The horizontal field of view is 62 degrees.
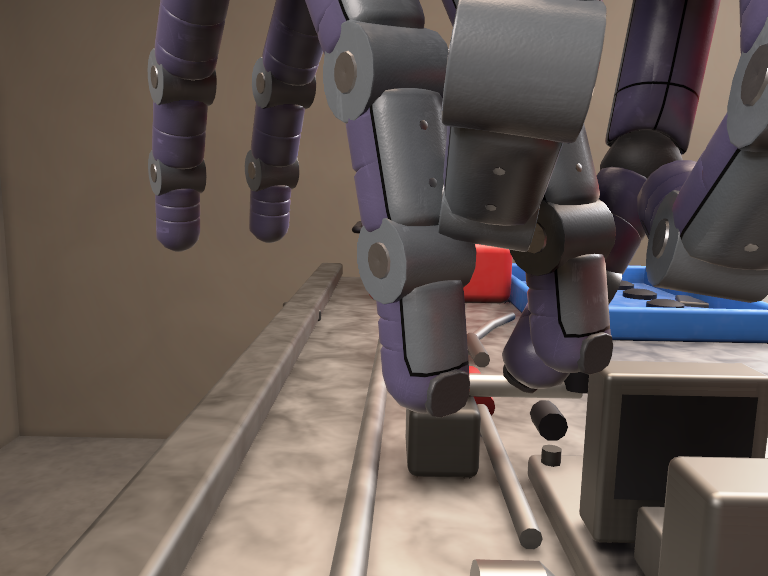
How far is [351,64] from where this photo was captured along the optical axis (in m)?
0.134

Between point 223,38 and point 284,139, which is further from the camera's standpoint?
point 223,38

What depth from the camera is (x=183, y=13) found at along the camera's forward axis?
224mm

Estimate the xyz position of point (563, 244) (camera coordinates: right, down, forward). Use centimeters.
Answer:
(4.2, -1.0, 15.1)

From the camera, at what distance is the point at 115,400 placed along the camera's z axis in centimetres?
272.7

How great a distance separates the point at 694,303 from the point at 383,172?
131.2cm

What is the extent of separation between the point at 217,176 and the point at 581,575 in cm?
241.2

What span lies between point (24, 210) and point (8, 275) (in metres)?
0.282

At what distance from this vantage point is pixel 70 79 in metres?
2.522

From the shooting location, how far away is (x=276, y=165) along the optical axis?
0.948 feet

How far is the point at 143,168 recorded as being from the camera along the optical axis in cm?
257.4

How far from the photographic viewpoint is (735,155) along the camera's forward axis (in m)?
0.099

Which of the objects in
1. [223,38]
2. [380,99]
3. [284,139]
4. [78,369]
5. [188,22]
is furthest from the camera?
[78,369]

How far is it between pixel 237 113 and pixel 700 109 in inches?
71.93

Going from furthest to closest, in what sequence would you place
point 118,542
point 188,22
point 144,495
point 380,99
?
point 144,495 → point 118,542 → point 188,22 → point 380,99

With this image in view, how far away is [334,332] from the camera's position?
3.467 ft

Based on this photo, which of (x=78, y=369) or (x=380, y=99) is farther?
(x=78, y=369)

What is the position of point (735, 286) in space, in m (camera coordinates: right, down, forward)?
(0.066, 0.000, 0.120)

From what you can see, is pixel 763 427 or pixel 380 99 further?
pixel 763 427

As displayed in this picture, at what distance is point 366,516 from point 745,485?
25.2cm

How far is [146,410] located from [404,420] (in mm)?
2345

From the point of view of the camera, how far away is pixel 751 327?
1.027 meters

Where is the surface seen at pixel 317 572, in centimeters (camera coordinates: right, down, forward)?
(-4.2, 17.8, 40.1)
